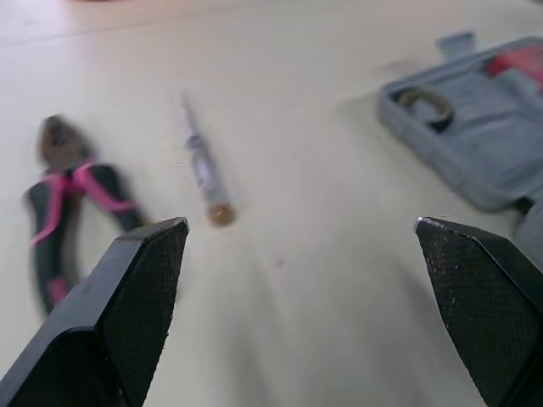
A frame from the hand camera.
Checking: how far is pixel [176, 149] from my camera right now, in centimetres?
22.1 centimetres.
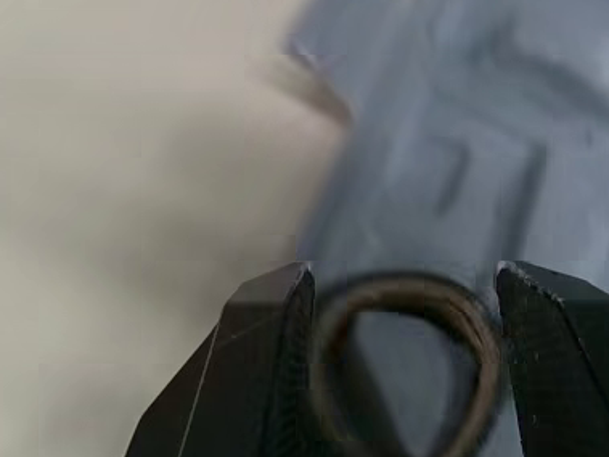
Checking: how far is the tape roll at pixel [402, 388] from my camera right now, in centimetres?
11.7 centimetres.
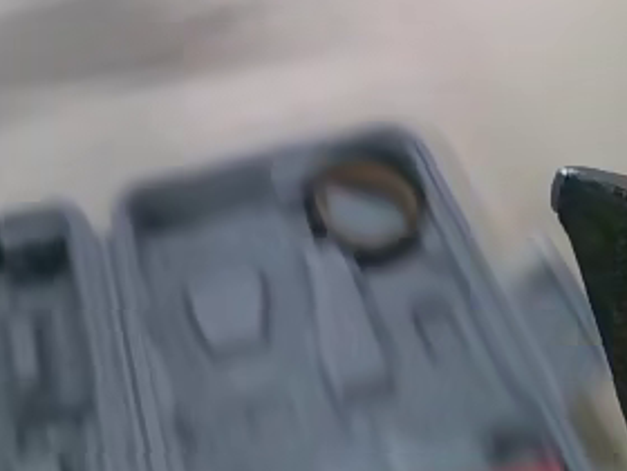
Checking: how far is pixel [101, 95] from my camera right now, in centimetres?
38.1 centimetres.
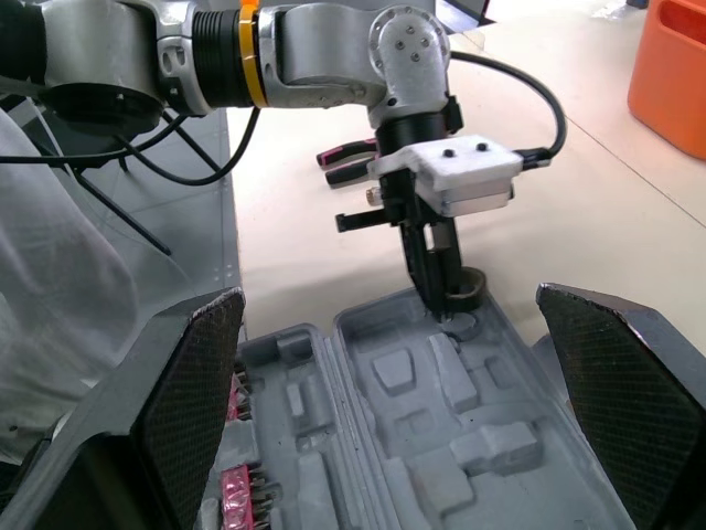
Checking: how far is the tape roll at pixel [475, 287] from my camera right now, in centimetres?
30.1 centimetres.
